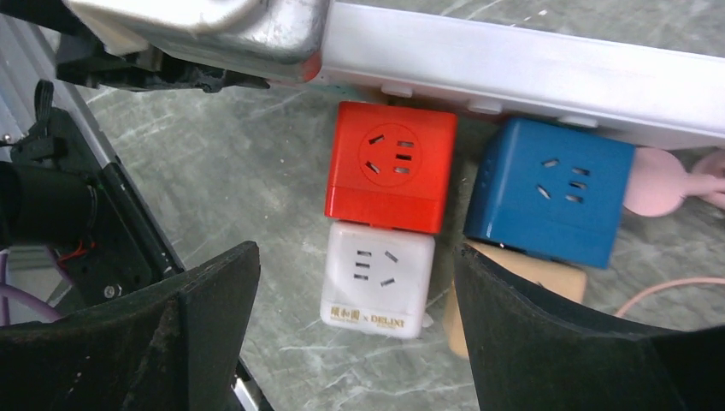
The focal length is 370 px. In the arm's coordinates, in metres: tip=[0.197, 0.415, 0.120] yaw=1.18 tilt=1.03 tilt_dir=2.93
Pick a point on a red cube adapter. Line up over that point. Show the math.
Red cube adapter: pixel (393, 140)
Where the gripper would land: (384, 250)
Offset right in the image ~ 0.008 m
Offset up in the image ~ 0.054 m
Image right, in the arm's axes = (cos(yaw), sin(yaw)) = (cos(1.18), sin(1.18)) = (0.381, 0.925)
Image up, in the arm's axes = (-sin(yaw), cos(yaw)) = (-0.925, 0.381)
Move = offset right * image right + offset up * image up = 0.008 * (0.381, 0.925) + 0.054 * (-0.925, 0.381) = (-0.047, 0.028) m
Goal = tip + move = (0.197, 0.415) + (-0.047, 0.028) = (0.150, 0.443) m
Length of the move = sqrt((-0.047)**2 + 0.028**2) = 0.055 m
Lined up to begin with (within 0.02 m)? 0.055 >= 0.02, so no
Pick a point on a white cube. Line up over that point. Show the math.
White cube: pixel (379, 267)
Where the gripper would land: (384, 250)
Offset right in the image ~ -0.004 m
Offset up in the image ~ -0.008 m
Image right, in the arm's axes = (cos(yaw), sin(yaw)) = (cos(1.18), sin(1.18)) = (0.381, 0.925)
Image up, in the arm's axes = (-sin(yaw), cos(yaw)) = (-0.925, 0.381)
Move = offset right * image right + offset up * image up = -0.004 * (0.381, 0.925) + (-0.008) * (-0.925, 0.381) = (0.006, -0.007) m
Goal = tip + move = (0.197, 0.415) + (0.006, -0.007) = (0.203, 0.408) m
Length of the move = sqrt(0.006**2 + (-0.007)**2) = 0.009 m
Lined up to begin with (within 0.02 m)? 0.009 < 0.02, so yes
